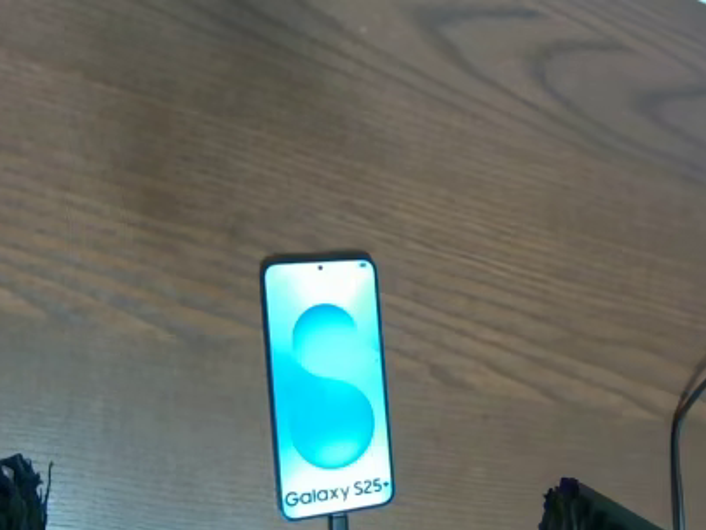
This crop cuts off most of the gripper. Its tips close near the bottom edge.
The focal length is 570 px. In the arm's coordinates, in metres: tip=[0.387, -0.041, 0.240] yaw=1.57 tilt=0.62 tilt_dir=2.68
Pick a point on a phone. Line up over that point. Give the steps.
Phone: at (319, 288)
Where the gripper would land: (162, 406)
Gap right in the image ≈ 0.094 m
Gap up in the image ≈ 0.072 m
Image right, in the arm's axes = (cos(yaw), sin(yaw)) = (cos(1.57), sin(1.57)) = (0.001, 1.000)
Image up, in the arm's axes = (-sin(yaw), cos(yaw)) = (-1.000, 0.001)
Move = gap right * image right + gap up * image up = 0.094 * (0.001, 1.000) + 0.072 * (-1.000, 0.001) = (-0.072, 0.094) m
New position = tip + move = (0.387, -0.041) + (-0.072, 0.094) = (0.315, 0.053) m
Length of the move = sqrt((-0.072)^2 + 0.094^2) = 0.118 m
Lined up to begin with (within 0.02 m)? 0.118 >= 0.02, so no
